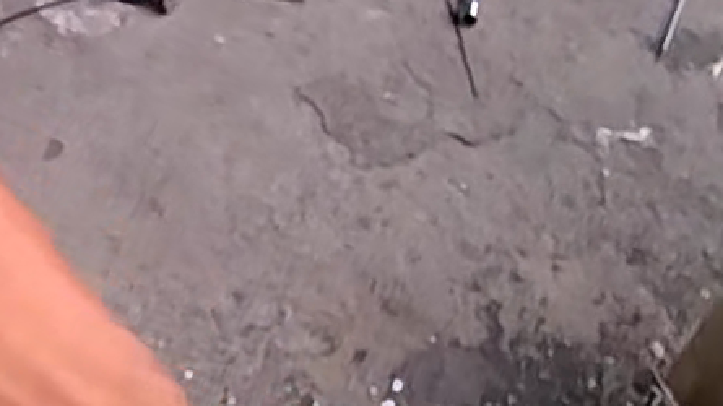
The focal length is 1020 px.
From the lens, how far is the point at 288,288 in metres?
1.253

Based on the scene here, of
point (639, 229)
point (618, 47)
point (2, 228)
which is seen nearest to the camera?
point (2, 228)

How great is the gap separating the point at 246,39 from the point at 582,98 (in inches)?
19.81

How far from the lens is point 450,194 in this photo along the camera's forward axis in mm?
1333

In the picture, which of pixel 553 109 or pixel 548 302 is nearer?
pixel 548 302

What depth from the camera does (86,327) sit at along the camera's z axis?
1.022ft

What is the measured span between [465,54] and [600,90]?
21.2 centimetres

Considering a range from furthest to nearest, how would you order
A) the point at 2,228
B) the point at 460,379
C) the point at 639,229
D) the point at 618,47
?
the point at 618,47, the point at 639,229, the point at 460,379, the point at 2,228

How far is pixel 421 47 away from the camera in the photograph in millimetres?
1496

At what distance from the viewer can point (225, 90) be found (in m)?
1.460

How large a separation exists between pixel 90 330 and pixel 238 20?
4.198 feet

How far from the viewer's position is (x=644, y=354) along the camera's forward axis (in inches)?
46.37

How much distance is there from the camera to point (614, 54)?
145.1 centimetres

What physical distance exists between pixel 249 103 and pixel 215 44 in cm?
11.0

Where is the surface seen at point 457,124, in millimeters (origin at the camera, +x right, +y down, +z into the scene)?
(132, -109, 1395)

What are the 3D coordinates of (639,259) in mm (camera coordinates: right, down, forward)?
(349, 71, 1266)

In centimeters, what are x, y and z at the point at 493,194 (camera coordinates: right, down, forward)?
(17.3, -1.2, 132.9)

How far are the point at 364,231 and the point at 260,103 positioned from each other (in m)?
0.283

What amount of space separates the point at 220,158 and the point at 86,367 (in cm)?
110.1

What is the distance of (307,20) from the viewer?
4.980 feet

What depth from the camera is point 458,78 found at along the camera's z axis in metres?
1.455

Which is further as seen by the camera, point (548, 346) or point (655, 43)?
point (655, 43)

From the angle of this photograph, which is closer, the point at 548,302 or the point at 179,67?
the point at 548,302
